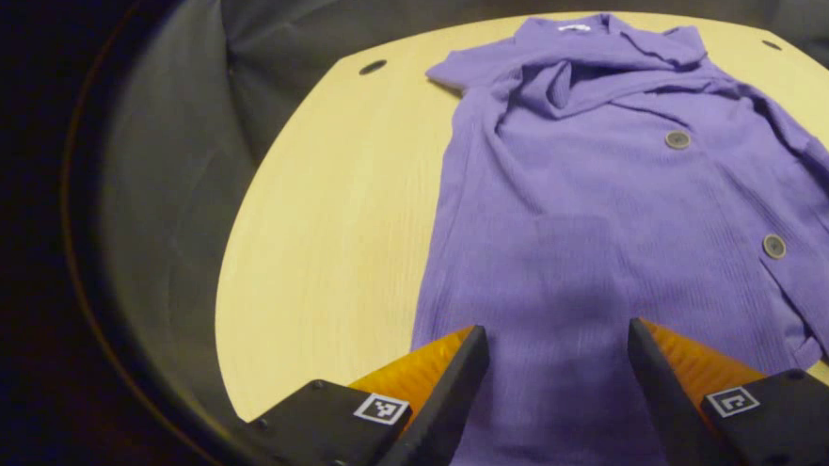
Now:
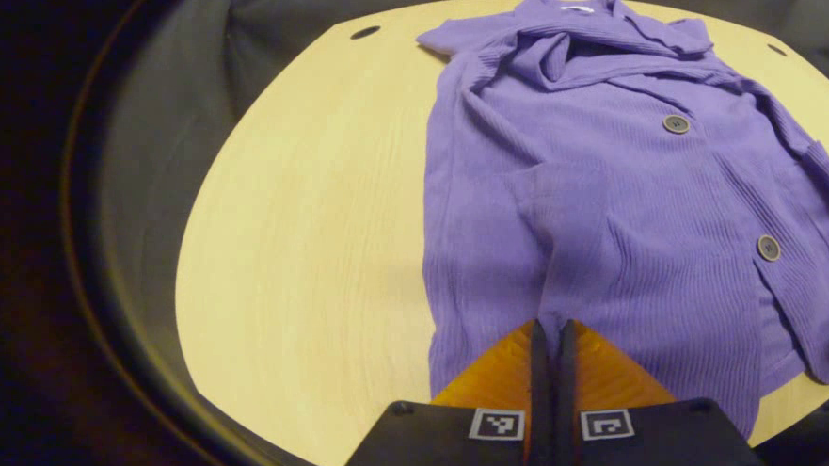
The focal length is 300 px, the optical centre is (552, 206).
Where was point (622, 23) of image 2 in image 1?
[618, 39]
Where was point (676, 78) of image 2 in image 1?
[674, 91]
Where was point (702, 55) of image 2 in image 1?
[698, 64]
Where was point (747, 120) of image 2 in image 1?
[746, 125]
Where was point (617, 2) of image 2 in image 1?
[612, 17]
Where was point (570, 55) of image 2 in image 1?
[573, 81]
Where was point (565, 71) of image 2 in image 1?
[571, 97]
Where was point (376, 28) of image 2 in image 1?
[383, 62]
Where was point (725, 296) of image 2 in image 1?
[737, 295]
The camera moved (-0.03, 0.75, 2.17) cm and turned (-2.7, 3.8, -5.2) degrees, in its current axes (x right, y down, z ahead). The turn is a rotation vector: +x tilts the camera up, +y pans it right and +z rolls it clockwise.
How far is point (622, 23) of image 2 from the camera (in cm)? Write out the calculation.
Match in image 1: (618, 39)
Lens distortion: too large to triangulate
Depth ≈ 33.7 cm
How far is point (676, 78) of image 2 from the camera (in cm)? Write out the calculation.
Match in image 1: (674, 91)
Lens distortion: too large to triangulate
Depth ≈ 28.0 cm
